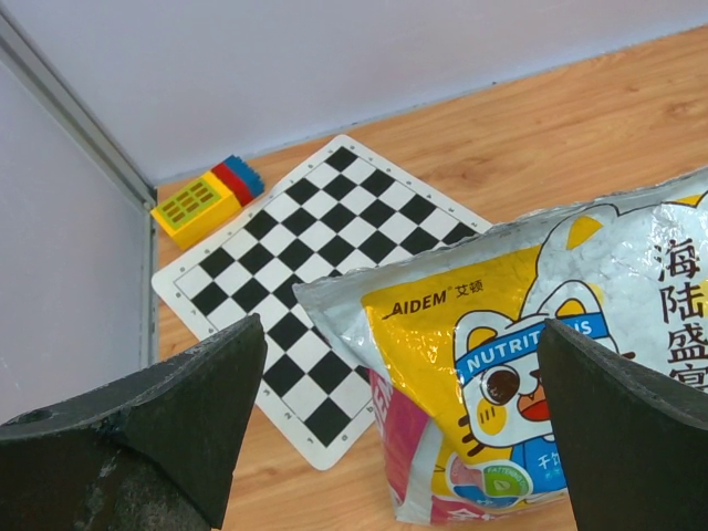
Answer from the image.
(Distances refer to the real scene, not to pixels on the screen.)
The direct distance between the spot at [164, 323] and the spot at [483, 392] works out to 441 mm.
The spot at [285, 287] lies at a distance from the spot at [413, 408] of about 320 mm.
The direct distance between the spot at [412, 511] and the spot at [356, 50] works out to 562 mm.
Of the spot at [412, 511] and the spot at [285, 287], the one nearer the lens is the spot at [412, 511].
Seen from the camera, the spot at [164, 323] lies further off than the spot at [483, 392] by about 317 mm.
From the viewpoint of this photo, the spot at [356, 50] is 652 mm away.
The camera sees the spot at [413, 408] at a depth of 303 mm.
